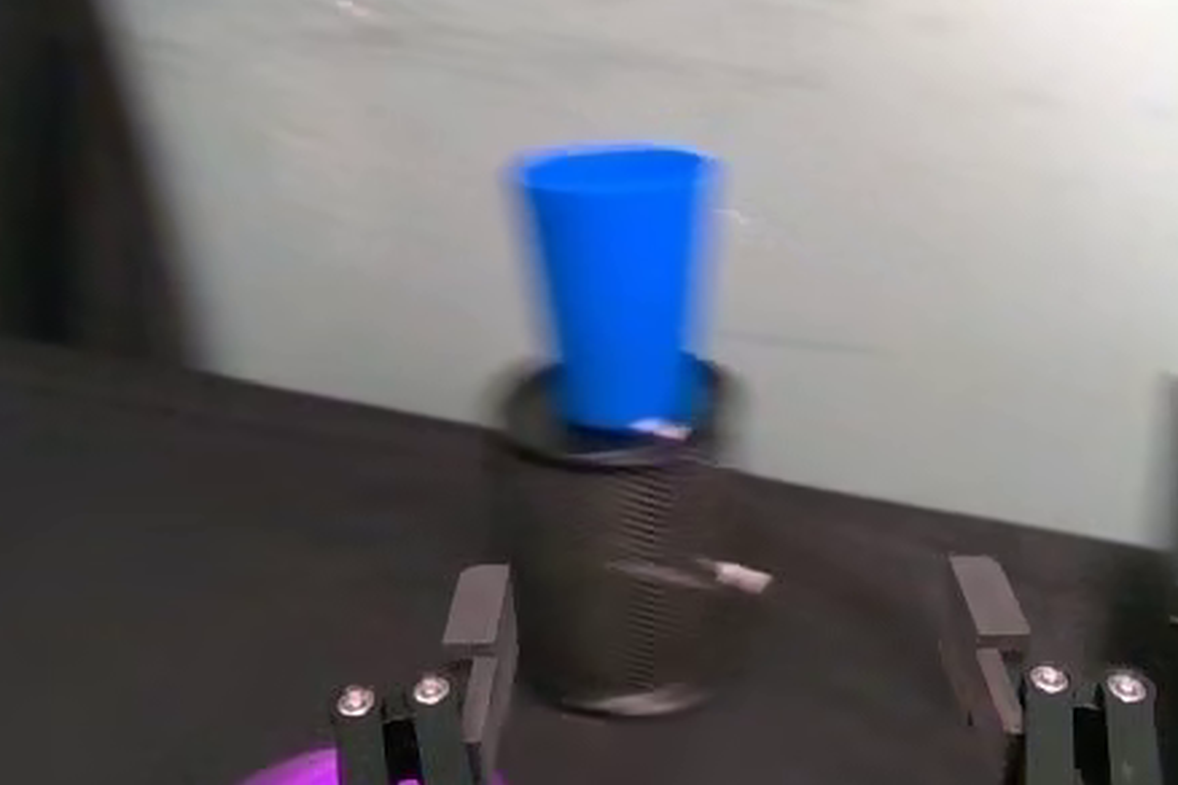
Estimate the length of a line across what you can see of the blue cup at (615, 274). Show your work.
True span ≈ 9.8 cm
Endpoints: (615, 146), (615, 428)
Span in pixels = 428 - 146 = 282 px
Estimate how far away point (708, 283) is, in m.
0.776
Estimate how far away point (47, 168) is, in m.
0.900
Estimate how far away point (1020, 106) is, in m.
0.643
